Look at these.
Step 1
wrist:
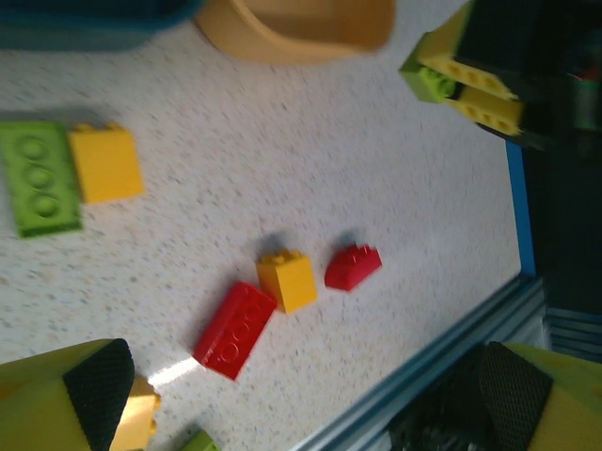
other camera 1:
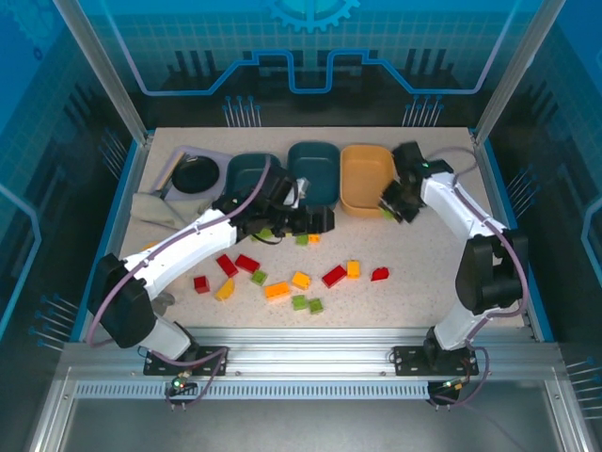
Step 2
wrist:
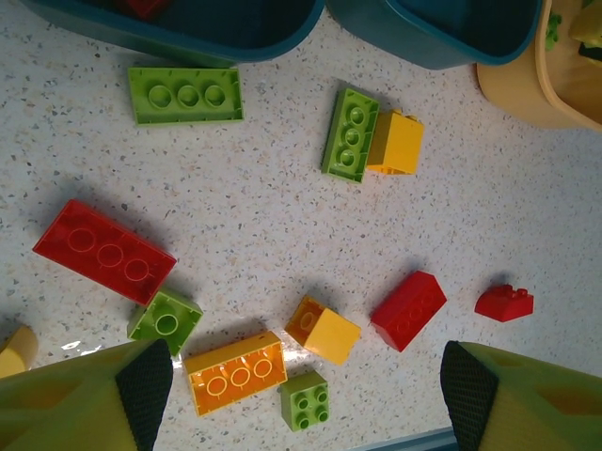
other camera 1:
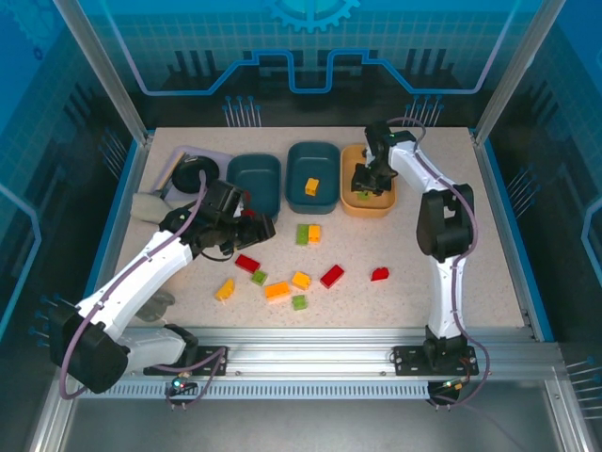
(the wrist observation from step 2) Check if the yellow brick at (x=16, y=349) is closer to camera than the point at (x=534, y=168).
yes
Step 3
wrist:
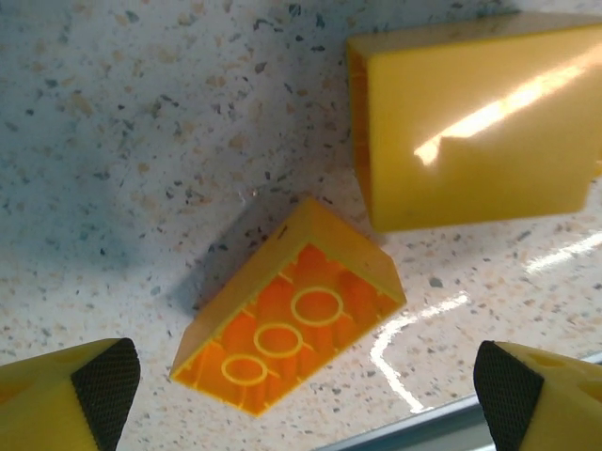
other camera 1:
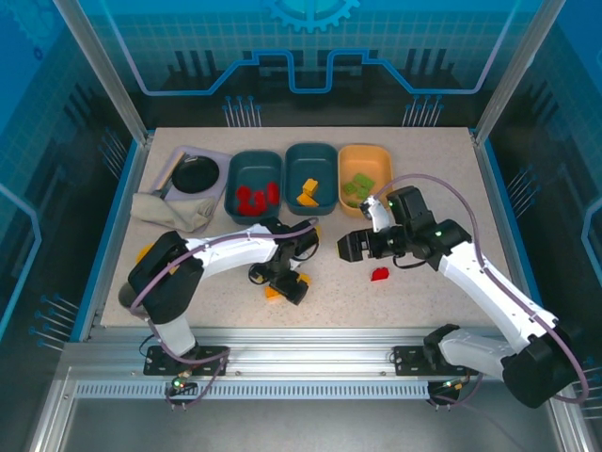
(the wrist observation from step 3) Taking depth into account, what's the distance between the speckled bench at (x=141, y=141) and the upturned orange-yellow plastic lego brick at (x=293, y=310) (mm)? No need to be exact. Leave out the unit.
57
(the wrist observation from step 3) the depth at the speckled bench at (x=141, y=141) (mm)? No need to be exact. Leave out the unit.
92
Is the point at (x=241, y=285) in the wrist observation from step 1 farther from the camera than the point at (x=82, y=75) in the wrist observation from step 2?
yes
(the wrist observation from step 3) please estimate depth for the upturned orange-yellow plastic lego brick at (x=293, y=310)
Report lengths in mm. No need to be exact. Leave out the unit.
91
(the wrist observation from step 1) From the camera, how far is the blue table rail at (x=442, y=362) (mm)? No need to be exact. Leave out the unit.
445
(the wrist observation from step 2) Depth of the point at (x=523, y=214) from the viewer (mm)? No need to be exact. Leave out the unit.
390
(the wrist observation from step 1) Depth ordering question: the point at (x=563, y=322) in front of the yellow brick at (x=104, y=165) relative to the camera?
no
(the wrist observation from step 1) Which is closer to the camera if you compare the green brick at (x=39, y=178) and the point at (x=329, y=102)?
green brick at (x=39, y=178)
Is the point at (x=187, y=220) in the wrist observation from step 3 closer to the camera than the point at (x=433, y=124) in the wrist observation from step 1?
yes
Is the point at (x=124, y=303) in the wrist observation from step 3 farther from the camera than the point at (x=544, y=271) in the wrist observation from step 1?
no
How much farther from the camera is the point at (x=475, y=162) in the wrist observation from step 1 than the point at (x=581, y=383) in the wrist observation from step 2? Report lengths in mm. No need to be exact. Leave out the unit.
425
